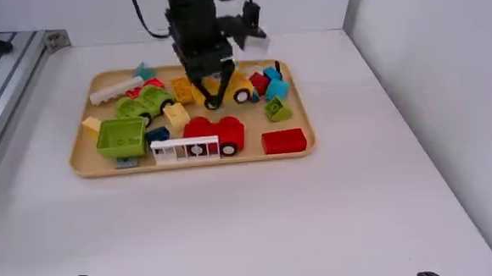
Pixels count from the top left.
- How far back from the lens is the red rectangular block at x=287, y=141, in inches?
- 20.2 in
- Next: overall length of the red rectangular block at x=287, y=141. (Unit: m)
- 0.066 m
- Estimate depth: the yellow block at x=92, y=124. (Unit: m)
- 0.514 m
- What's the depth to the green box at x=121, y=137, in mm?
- 504 mm
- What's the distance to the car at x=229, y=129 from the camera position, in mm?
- 517 mm
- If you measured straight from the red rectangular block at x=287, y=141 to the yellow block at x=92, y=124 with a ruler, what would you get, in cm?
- 30.5 cm
